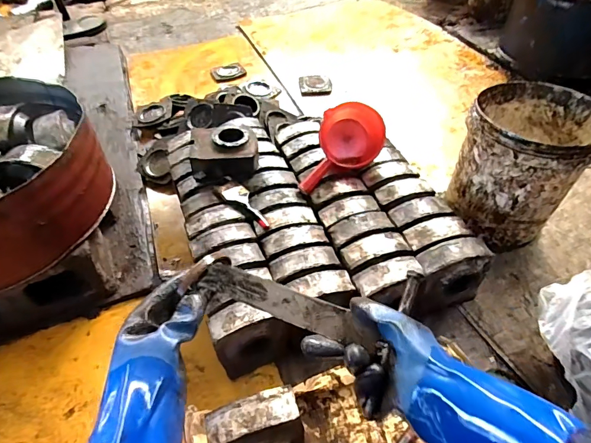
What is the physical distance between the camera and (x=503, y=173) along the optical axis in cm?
87.3

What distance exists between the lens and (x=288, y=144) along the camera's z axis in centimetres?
111.6

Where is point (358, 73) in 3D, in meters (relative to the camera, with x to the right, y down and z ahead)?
(0.274, -0.644, 1.677)

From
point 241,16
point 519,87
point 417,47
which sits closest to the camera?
point 519,87

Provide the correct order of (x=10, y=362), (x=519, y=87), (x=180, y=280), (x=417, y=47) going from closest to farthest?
(x=180, y=280)
(x=10, y=362)
(x=519, y=87)
(x=417, y=47)

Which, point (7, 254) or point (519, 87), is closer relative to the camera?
point (7, 254)

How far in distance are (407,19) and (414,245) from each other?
146.6 centimetres

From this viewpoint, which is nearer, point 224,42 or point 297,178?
point 297,178

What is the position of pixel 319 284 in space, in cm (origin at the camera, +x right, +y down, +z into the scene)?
(4.9, 13.0, 79.5)

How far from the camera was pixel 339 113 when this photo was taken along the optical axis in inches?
39.51

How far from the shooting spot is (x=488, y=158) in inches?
34.79

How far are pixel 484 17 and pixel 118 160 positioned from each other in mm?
1693

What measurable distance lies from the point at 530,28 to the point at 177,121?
1.353m

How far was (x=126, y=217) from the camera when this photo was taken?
1.113 m

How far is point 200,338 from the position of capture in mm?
866

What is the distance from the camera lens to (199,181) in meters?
1.002

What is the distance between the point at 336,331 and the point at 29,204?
2.092ft

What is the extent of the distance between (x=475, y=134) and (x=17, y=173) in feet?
3.221

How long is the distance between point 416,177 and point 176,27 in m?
1.717

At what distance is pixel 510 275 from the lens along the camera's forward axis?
0.958m

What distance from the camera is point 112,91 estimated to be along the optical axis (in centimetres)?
156.9

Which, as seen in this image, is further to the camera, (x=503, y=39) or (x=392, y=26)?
(x=392, y=26)

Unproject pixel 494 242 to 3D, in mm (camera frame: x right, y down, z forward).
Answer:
(509, 55, 991)
